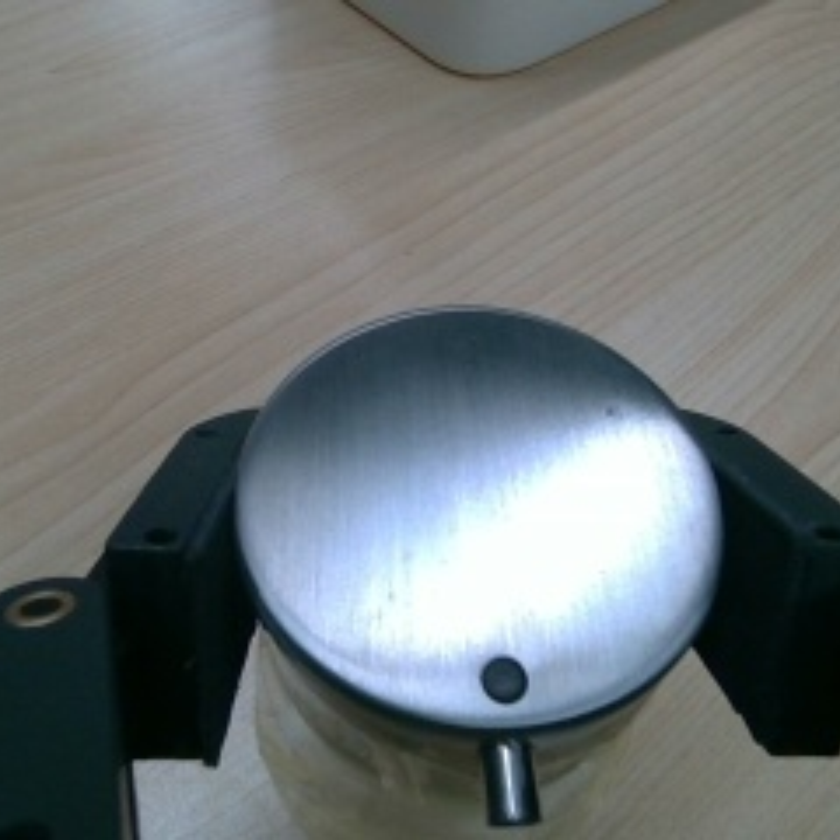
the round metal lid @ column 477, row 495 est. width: 48 millimetres
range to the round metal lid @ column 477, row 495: 77 millimetres
